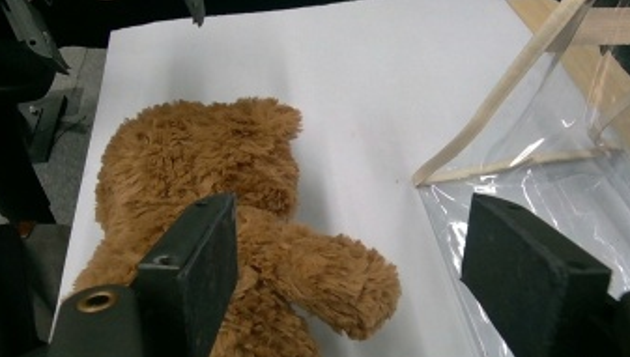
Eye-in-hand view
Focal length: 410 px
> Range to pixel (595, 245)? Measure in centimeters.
32.1cm
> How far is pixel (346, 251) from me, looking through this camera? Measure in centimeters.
21.4cm
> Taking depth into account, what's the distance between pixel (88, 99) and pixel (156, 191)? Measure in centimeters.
143.7cm
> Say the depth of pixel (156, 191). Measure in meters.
0.221m
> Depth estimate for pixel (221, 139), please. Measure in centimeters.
24.4cm
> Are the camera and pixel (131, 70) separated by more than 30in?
No
